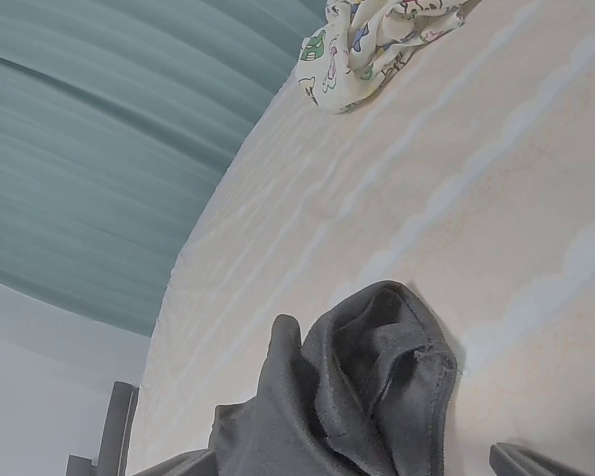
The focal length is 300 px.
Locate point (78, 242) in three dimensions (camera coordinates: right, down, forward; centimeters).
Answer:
(-143.1, -3.3, 178.8)

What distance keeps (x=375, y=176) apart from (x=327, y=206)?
56 millimetres

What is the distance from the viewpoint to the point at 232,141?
62.39 inches

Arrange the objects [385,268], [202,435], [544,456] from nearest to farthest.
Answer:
1. [544,456]
2. [385,268]
3. [202,435]

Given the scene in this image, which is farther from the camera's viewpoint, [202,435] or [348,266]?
[202,435]

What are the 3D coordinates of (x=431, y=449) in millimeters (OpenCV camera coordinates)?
(47, 74, 82)

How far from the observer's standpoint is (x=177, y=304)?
862 millimetres

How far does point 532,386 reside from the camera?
0.07 meters

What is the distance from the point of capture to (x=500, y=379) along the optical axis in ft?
0.27

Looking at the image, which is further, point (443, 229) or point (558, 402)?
point (443, 229)

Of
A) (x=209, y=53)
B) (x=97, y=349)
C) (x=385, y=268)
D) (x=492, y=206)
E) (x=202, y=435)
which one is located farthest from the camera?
(x=97, y=349)

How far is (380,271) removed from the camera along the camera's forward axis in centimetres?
16.5

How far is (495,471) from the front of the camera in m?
0.06

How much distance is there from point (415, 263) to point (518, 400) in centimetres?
8.4

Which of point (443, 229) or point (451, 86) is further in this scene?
point (451, 86)

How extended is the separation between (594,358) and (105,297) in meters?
2.58

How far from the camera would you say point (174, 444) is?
1.233 ft

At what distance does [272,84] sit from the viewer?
143.7 centimetres

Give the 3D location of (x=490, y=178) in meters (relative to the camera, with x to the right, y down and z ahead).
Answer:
(0.090, -0.032, 0.127)

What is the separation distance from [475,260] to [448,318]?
28mm

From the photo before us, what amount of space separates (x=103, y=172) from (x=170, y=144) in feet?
1.41

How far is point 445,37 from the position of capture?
23.0cm

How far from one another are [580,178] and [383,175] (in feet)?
0.43
